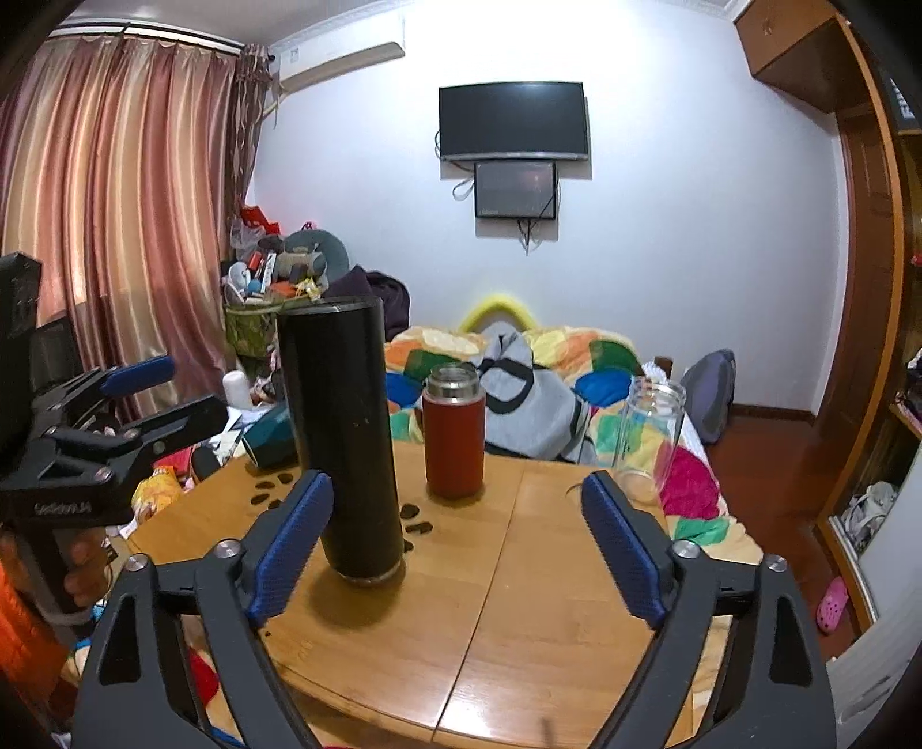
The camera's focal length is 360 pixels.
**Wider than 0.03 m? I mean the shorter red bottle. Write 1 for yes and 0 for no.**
1

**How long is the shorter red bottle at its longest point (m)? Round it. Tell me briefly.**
Best guess, 0.14 m.

